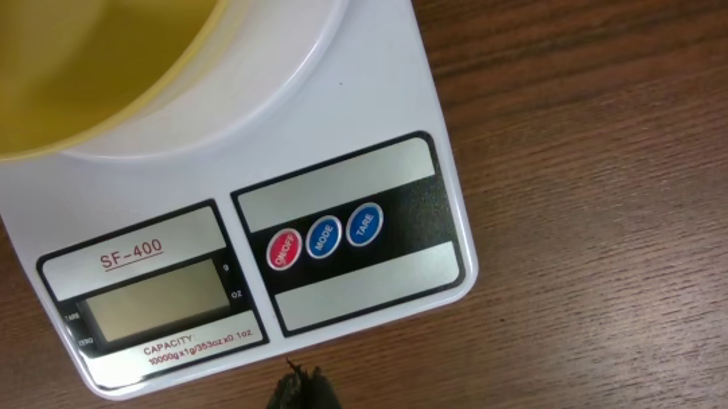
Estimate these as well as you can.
Width of the blue TARE button at pixel [364, 226] please. Use inches.
roughly 0.6 inches
Range to the blue TARE button at pixel [364, 226] in inches?
roughly 5.9 inches
depth of the yellow scoop at pixel [18, 74]
Use inches.
roughly 4.8 inches
